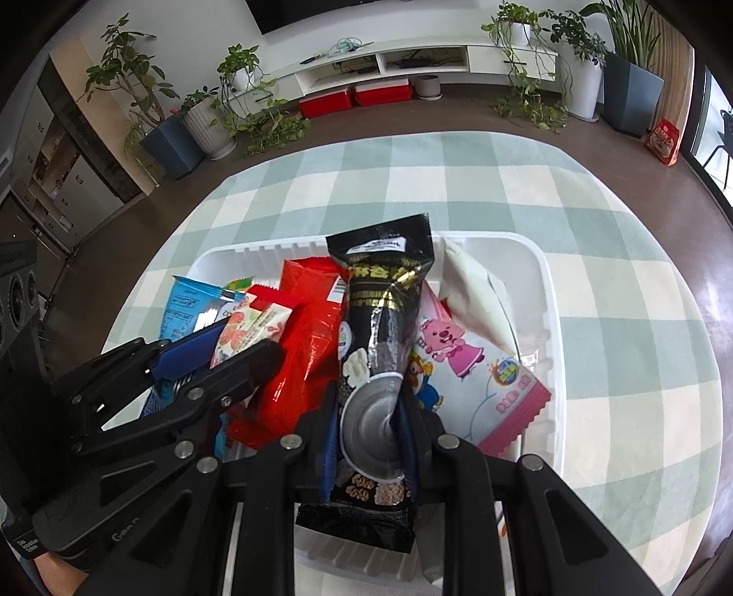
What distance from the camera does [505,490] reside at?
0.06 m

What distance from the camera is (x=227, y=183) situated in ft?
1.04

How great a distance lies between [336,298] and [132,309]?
308mm

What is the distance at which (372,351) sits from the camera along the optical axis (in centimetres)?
10.4

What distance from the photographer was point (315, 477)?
6.5cm

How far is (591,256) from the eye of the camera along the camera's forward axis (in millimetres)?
158

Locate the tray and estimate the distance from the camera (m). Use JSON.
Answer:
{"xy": [547, 293], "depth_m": 0.129}

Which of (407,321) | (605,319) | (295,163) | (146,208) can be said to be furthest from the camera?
(146,208)

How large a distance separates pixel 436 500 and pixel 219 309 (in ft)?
0.49

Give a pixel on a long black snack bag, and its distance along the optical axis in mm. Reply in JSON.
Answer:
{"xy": [380, 321], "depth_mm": 108}

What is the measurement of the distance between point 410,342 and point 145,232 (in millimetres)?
2215

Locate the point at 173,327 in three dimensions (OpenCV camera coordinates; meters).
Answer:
(-0.129, 0.007, 0.154)

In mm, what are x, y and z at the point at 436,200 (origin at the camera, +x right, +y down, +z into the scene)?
(57, -98, 215)

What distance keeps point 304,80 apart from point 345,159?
5.253 ft

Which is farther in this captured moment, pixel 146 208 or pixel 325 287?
pixel 146 208

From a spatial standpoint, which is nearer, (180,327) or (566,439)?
(566,439)

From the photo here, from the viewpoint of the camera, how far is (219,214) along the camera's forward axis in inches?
11.33

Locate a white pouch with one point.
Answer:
[476, 293]

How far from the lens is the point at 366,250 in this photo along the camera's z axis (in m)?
0.13

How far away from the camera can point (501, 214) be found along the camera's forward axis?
195 millimetres
